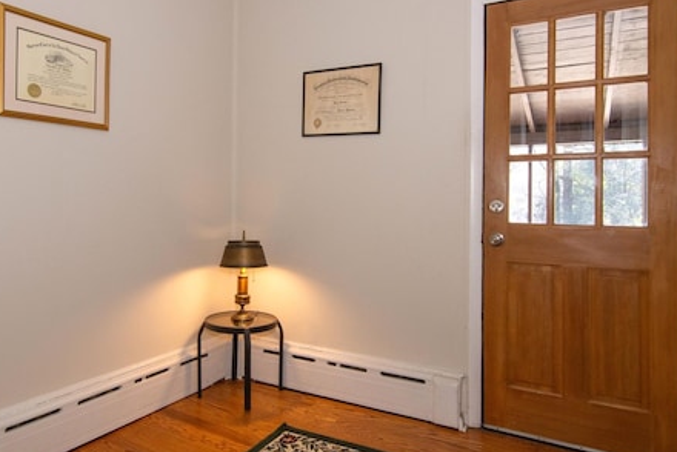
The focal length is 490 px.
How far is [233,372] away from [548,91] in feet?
7.74

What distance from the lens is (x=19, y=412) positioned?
1.92 meters

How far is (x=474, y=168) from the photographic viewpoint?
97.7 inches

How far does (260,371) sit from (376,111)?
170 centimetres

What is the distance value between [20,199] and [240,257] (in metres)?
1.12

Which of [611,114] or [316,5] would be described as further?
[316,5]

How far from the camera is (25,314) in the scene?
6.44ft

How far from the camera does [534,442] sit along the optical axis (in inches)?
95.8

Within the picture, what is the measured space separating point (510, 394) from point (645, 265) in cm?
84

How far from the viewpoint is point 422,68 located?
2.59m

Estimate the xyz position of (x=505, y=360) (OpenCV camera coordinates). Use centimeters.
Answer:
(79, 64, 250)

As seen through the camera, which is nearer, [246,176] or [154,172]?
[154,172]

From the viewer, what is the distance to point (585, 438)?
2.36m

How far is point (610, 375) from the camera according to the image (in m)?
2.31

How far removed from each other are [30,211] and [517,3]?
2.41 m

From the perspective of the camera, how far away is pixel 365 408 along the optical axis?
272cm

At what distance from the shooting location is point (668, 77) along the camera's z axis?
7.10 feet

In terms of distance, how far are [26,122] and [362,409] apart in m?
2.14

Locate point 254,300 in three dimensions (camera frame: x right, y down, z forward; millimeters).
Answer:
(-536, 466, 3097)

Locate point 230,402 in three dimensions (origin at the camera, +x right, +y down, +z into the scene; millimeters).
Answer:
(-604, 963, 2719)
